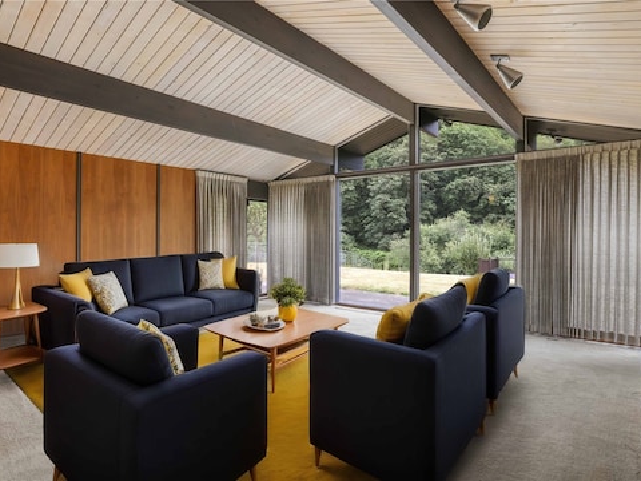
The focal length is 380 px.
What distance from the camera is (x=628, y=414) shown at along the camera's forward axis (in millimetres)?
2601

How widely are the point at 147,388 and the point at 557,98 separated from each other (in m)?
4.15

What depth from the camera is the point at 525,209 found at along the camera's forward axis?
4620 millimetres

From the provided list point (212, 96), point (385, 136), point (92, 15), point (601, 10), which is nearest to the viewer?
point (601, 10)

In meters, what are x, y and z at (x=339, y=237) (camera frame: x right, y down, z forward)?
(0.33, -0.06, 6.43)

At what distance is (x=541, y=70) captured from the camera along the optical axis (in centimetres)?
300

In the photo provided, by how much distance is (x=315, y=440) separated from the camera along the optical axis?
2031 millimetres

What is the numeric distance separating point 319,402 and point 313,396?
0.05 meters

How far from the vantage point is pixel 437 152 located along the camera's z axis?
5.65 metres

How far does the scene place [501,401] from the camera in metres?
2.81

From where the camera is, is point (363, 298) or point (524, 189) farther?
point (363, 298)

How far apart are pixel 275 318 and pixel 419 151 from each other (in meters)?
3.42

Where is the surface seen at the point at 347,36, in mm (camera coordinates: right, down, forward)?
(226, -1690, 3152)

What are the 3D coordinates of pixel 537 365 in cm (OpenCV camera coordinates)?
(201, 116, 353)

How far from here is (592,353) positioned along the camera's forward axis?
388 centimetres

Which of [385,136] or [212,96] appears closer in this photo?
[212,96]

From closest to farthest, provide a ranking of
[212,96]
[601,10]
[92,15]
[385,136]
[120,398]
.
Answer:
1. [120,398]
2. [601,10]
3. [92,15]
4. [212,96]
5. [385,136]

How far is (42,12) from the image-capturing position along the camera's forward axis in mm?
2733

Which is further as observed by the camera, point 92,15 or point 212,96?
point 212,96

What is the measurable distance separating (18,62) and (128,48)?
82 cm

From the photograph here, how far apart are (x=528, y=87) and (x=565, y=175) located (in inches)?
55.3

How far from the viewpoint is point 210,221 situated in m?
6.28

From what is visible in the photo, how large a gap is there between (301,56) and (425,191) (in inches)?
223
